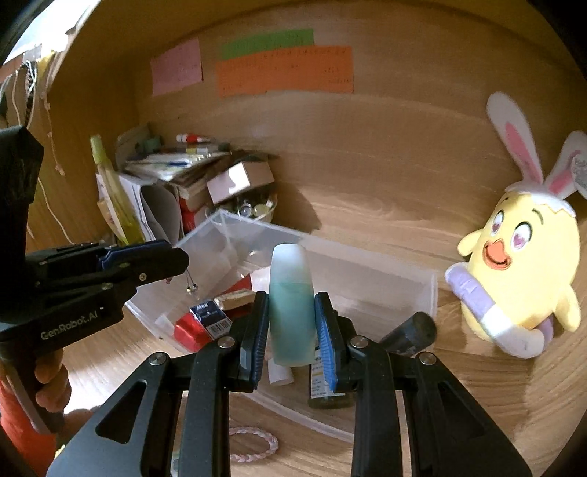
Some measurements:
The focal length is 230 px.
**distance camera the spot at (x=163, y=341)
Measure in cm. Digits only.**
21.7

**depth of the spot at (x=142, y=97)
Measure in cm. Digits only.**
34.1

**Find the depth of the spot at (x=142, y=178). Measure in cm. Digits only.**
26.3

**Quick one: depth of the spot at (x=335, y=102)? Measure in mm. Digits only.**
241

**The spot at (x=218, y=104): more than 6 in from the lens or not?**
Yep

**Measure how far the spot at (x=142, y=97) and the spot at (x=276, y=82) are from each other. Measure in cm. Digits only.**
33.7

